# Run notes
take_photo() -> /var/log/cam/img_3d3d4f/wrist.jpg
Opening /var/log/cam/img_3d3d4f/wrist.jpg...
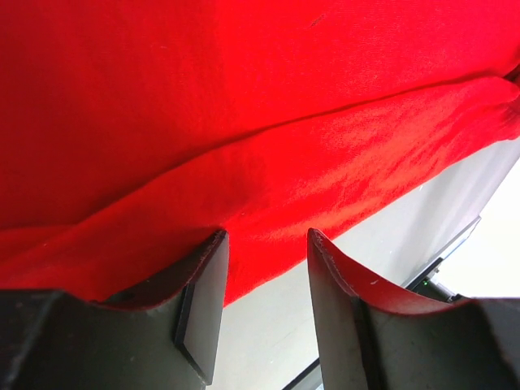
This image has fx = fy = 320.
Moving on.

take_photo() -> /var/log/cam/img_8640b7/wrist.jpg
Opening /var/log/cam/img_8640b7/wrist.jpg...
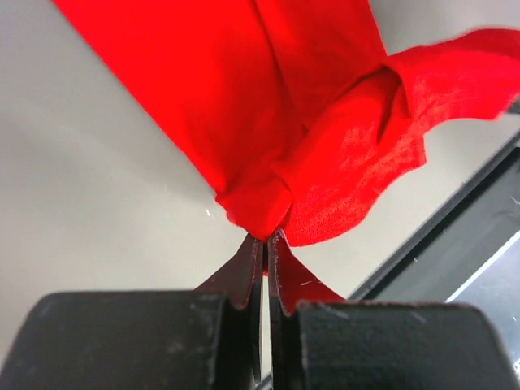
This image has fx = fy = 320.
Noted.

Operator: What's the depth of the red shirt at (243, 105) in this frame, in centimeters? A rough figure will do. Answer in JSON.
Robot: {"estimate_cm": 26}
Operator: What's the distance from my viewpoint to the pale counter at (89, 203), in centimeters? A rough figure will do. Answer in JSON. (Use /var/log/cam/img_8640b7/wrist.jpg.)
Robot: {"estimate_cm": 26}
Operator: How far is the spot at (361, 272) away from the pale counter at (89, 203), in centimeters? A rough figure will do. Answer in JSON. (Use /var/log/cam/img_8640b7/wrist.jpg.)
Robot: {"estimate_cm": 32}
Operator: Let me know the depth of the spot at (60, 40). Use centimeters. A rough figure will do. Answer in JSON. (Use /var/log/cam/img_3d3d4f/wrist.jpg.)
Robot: {"estimate_cm": 7}
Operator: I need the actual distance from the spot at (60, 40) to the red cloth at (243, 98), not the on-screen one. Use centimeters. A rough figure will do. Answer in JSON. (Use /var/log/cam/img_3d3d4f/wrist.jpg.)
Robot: {"estimate_cm": 6}
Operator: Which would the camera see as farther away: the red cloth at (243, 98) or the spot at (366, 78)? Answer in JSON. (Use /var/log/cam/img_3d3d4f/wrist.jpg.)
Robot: {"estimate": "spot at (366, 78)"}
